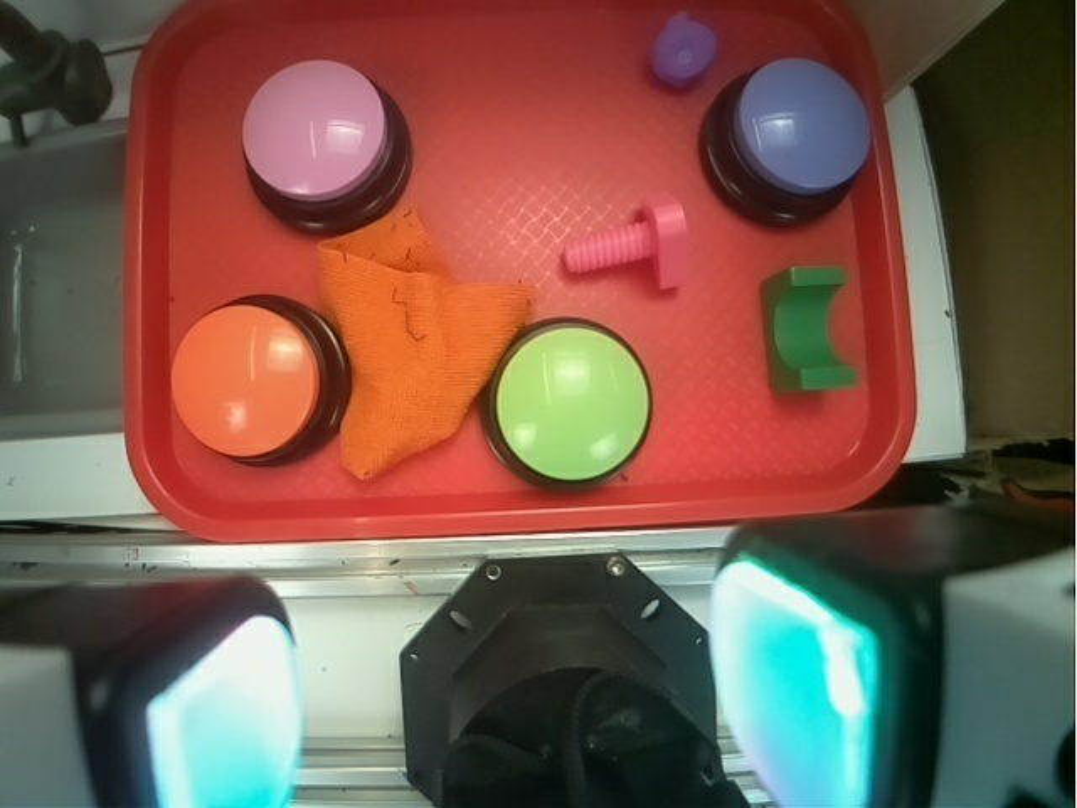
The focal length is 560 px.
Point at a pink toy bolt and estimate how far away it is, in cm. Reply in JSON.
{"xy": [635, 246], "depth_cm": 26.3}
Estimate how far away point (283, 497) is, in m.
0.27
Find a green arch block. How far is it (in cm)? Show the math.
Position in the image: (808, 330)
Edge pixels: (804, 269), (814, 391)
Apparent size = sqrt((814 - 804)^2 + (391 - 269)^2) = 122 px
Actual size: about 5.9 cm
Depth = focal length * actual size / apparent size = 560 * 5.9 / 122 = 27.1 cm
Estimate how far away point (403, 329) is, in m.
0.24
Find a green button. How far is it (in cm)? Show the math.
Position in the image: (571, 401)
Edge pixels: (495, 368), (643, 442)
Apparent size = sqrt((643 - 495)^2 + (442 - 368)^2) = 165 px
Actual size: about 7.4 cm
Depth = focal length * actual size / apparent size = 560 * 7.4 / 165 = 25.1 cm
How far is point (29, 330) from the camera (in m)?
0.27
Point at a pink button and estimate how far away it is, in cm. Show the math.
Position in the image: (322, 135)
Edge pixels: (243, 131), (387, 131)
Apparent size = 387 - 243 = 144 px
Actual size: about 6.4 cm
Depth = focal length * actual size / apparent size = 560 * 6.4 / 144 = 24.9 cm
